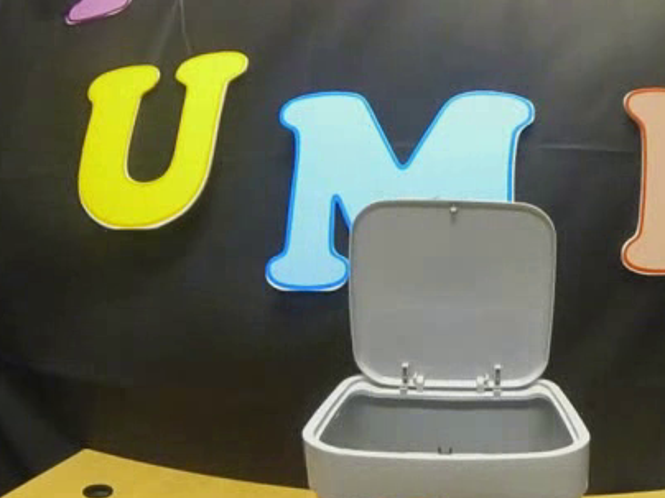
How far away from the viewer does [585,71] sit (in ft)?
2.079

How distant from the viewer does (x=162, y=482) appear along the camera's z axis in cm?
75.8

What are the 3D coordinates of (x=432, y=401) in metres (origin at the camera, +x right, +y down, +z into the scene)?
(0.086, 0.160, 0.459)

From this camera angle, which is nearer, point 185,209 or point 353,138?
point 353,138

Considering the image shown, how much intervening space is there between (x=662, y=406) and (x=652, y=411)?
0.018 metres

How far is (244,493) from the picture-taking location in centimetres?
71.5

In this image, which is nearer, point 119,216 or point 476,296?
point 476,296

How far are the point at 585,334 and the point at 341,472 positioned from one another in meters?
0.487

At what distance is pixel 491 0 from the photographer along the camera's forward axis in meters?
0.683

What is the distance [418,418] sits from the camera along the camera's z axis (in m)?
0.461

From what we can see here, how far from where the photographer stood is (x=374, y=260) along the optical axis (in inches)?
18.54

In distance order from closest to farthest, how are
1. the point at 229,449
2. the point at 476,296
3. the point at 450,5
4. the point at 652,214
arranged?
the point at 476,296 → the point at 652,214 → the point at 450,5 → the point at 229,449

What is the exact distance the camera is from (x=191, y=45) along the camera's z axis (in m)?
0.809

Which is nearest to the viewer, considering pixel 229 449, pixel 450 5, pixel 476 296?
pixel 476 296

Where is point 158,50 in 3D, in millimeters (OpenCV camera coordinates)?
(-338, -377, 827)

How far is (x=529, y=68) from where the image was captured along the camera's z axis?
2.148ft

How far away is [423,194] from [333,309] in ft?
0.694

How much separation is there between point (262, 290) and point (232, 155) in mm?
222

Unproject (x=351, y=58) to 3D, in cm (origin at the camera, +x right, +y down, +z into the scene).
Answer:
(0.6, -31.1, 72.6)

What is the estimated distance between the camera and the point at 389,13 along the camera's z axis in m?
0.721

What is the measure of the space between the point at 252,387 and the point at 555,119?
0.608m

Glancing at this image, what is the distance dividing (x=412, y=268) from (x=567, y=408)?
192 mm

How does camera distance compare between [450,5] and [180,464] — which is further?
[180,464]
